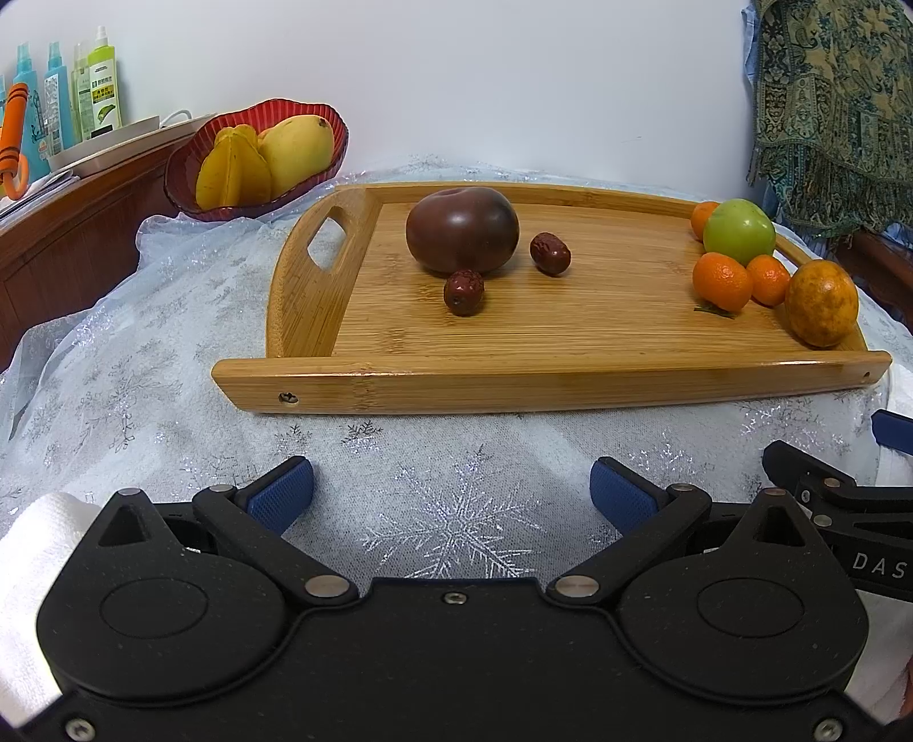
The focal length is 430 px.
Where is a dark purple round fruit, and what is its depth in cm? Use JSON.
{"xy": [457, 228], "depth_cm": 22.2}
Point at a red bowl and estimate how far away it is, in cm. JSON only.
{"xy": [185, 163], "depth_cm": 39.0}
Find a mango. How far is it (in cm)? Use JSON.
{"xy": [296, 148], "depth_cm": 36.0}
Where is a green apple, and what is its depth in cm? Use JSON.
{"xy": [740, 230], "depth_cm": 24.2}
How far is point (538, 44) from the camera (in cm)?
51.3
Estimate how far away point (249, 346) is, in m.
0.208
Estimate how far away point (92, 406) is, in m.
0.180
